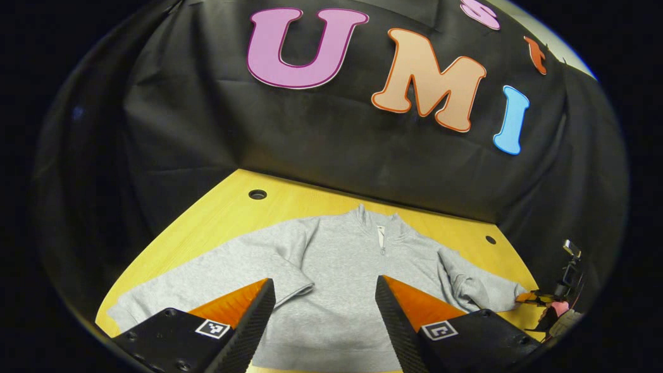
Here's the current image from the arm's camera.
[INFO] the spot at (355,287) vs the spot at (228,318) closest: the spot at (228,318)
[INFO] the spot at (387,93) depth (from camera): 47 cm
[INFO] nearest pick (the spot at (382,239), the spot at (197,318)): the spot at (197,318)
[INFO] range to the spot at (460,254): 45 cm
